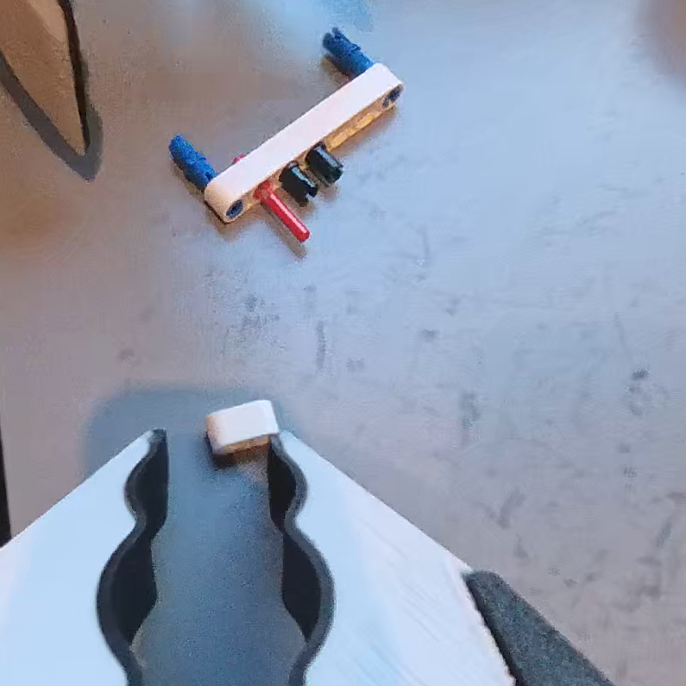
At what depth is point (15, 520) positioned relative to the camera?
0.458ft

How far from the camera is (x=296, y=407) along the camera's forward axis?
0.524ft

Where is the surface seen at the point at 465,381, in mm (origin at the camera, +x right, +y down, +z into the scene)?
(26, 12, 167)

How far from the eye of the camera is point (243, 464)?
152 millimetres

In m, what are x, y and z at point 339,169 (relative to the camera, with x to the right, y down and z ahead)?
(-0.003, -0.037, 0.182)

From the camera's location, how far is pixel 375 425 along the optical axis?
16.0cm

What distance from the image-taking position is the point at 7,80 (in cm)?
18.9

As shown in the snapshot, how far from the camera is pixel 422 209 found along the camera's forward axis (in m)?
0.19

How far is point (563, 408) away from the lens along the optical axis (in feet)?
0.55

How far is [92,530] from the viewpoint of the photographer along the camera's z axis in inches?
3.79

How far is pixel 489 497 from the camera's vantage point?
0.511 feet

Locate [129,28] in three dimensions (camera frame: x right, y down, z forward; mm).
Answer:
(-58, -78, 200)
